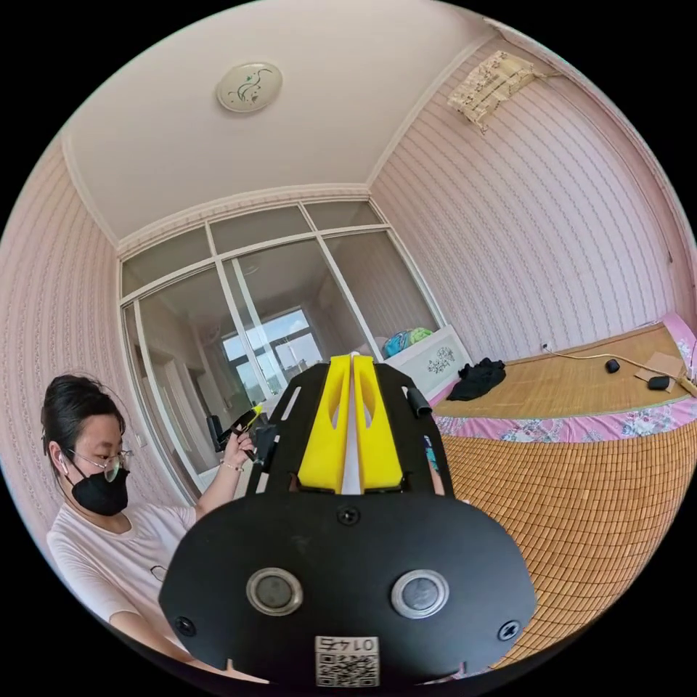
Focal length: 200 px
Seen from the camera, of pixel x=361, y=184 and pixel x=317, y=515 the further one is pixel x=361, y=184.
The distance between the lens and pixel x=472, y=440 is 3.1 ft.
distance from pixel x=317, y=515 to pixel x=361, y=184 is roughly 9.6 ft
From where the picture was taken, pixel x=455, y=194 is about 4.4 ft away.
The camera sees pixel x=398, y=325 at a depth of 6.7 ft.
